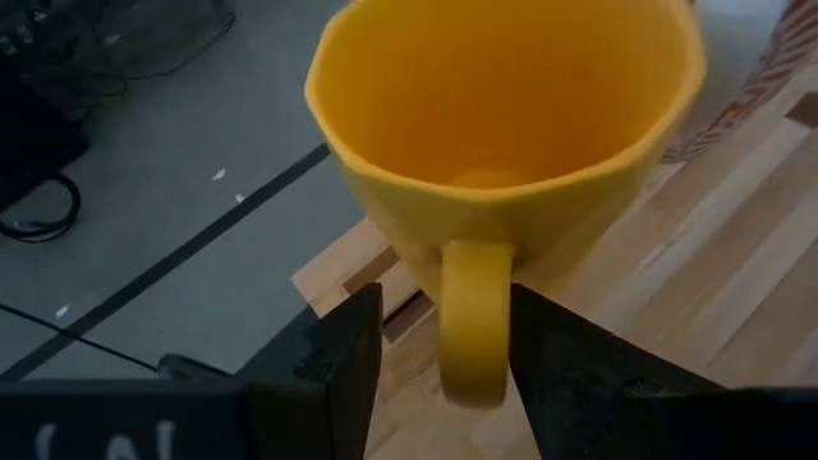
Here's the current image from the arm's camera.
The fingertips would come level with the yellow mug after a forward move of 4.6 cm.
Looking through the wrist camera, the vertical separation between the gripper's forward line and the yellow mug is 4.8 cm up.
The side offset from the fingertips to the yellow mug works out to 1.8 cm to the right.
